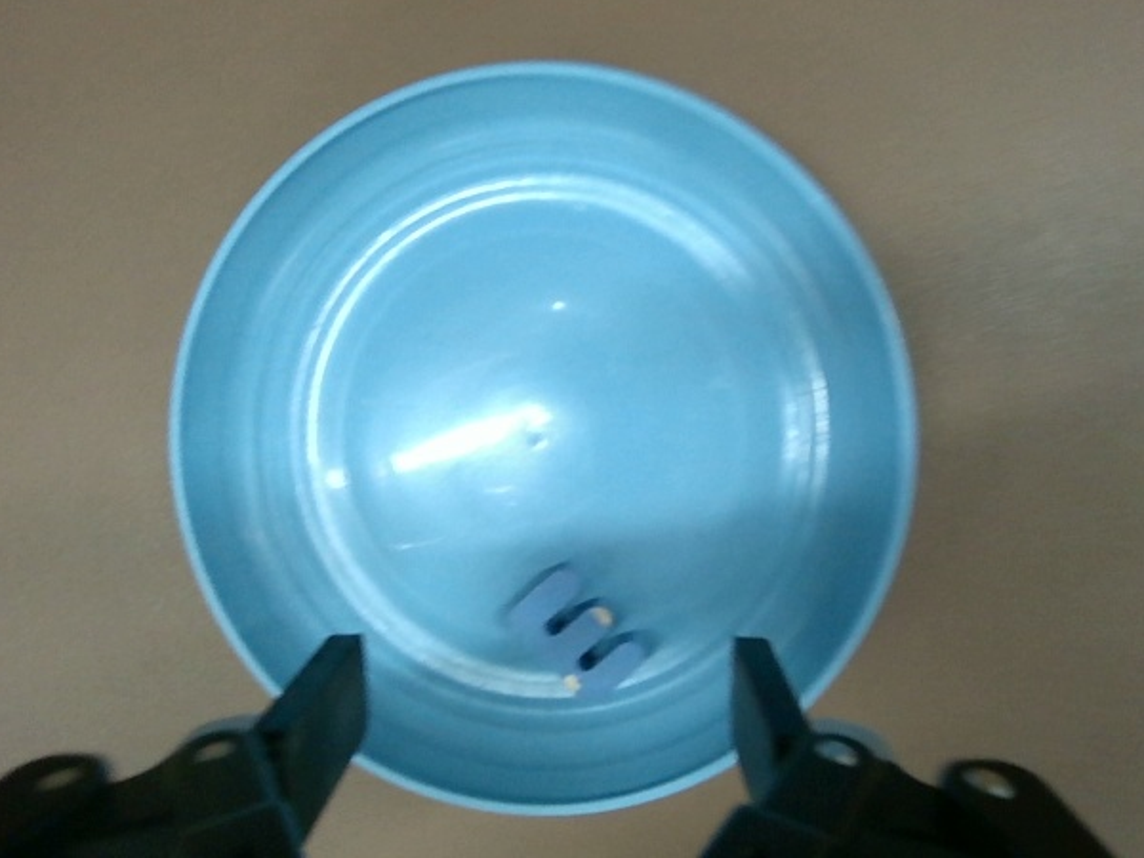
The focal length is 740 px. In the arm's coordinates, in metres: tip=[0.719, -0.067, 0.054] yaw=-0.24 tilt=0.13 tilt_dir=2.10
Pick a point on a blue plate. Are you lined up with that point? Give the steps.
Blue plate: pixel (538, 325)
Spot straight below the gripper: (572, 628)
Offset right in the picture ~ -0.008 m
Offset up in the picture ~ 0.088 m
Picture right, in the arm's axes = (cos(yaw), sin(yaw)) = (cos(-0.24), sin(-0.24)) = (0.971, -0.238)
Picture up, in the arm's axes = (-sin(yaw), cos(yaw)) = (0.238, 0.971)
Move = offset right * picture right + offset up * picture up = -0.008 * (0.971, -0.238) + 0.088 * (0.238, 0.971) = (0.013, 0.087) m
New position = tip + move = (0.719, -0.067) + (0.013, 0.087) = (0.732, 0.020) m
Length of the move = sqrt(0.013**2 + 0.087**2) = 0.088 m
Lined up (within 0.02 m)? 0.088 >= 0.02, so no
